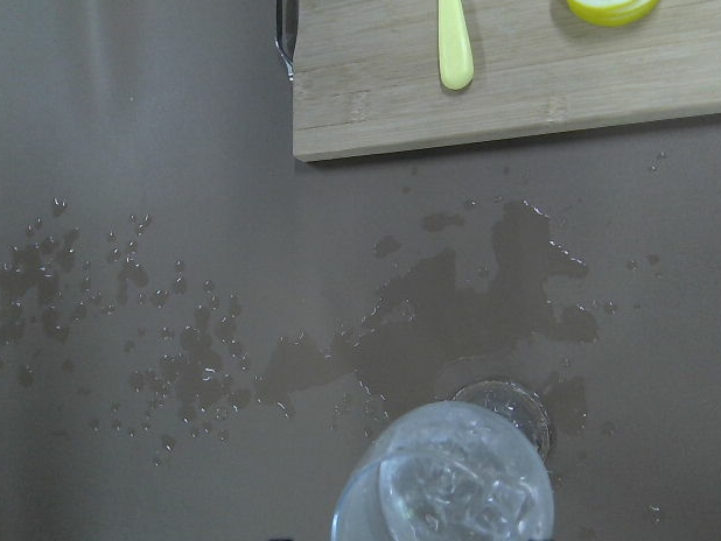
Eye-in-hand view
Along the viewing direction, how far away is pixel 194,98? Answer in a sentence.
The range from the camera to pixel 194,98 is 46.2 cm.
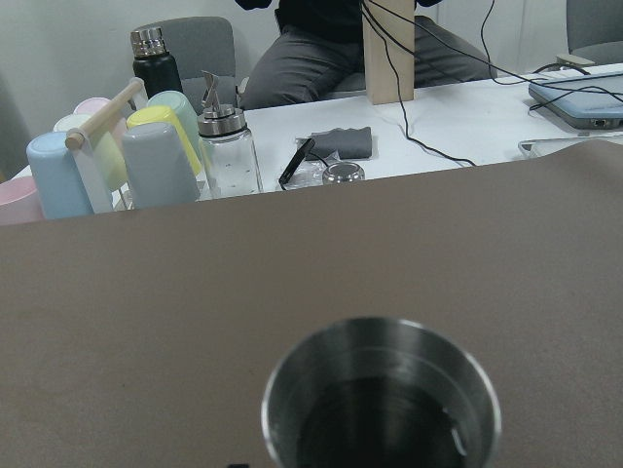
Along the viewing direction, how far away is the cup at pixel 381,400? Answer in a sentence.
The range from the camera to the cup at pixel 381,400 is 11.9 cm.
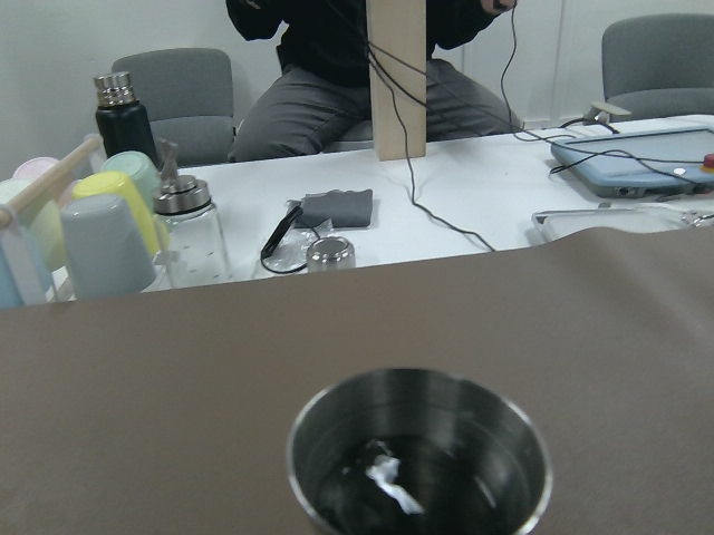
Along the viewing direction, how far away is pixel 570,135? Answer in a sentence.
The range from the camera to pixel 570,135 is 103.9 cm.
